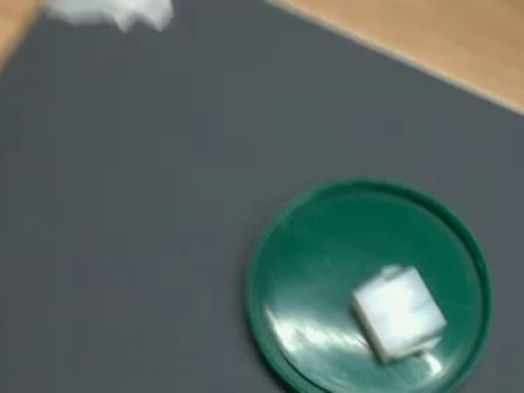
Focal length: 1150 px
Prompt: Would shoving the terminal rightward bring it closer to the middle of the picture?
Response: no

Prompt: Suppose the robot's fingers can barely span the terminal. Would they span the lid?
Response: no

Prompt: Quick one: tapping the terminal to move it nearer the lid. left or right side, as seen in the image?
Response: right

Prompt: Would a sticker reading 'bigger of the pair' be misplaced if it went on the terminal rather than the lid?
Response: yes

